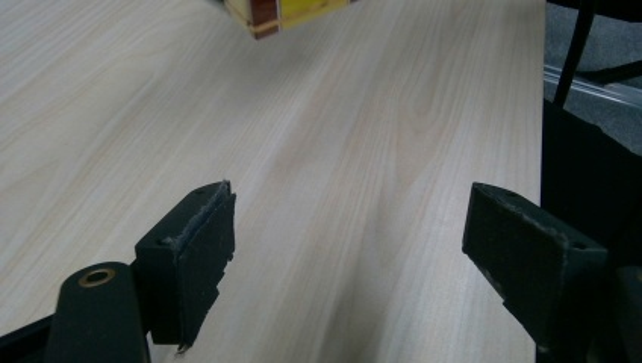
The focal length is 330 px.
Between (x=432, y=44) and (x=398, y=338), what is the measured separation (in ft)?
0.621

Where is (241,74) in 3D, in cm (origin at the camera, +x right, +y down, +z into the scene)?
(-4.9, -6.6, 20.2)

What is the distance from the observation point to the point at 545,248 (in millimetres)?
69

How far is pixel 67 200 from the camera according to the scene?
6.10 inches

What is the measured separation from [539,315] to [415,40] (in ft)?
0.668

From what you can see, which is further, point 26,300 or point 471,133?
point 471,133

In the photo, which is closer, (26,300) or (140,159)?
(26,300)

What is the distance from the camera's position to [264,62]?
208 millimetres

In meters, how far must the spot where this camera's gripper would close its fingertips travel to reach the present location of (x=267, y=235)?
0.054

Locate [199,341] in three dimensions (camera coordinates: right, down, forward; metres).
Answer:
(-0.048, 0.063, 0.129)

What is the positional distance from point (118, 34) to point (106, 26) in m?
0.013

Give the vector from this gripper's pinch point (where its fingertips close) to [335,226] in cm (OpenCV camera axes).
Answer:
(-0.3, 1.4, 4.2)

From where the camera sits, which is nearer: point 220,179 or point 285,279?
point 285,279

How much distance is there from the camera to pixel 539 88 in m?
0.210

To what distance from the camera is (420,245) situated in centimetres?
15.3

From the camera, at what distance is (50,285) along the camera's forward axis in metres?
0.136

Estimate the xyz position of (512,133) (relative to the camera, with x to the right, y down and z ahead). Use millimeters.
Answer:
(111, -28, 190)

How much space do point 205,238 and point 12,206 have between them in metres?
0.142

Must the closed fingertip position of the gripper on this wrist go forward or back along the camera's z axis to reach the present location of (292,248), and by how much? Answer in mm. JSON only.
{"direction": "forward", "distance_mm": 36}

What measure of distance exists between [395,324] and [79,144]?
180 millimetres

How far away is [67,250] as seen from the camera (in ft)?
0.470

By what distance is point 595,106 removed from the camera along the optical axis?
3.549 ft

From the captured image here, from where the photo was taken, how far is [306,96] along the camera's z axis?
19.6 cm

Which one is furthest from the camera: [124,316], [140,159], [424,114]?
[424,114]

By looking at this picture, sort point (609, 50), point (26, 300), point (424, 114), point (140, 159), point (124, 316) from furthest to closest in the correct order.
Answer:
point (609, 50)
point (424, 114)
point (140, 159)
point (26, 300)
point (124, 316)

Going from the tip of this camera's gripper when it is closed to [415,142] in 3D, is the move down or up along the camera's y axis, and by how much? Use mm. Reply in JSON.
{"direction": "up", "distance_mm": 29}

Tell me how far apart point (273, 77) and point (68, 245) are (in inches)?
5.38
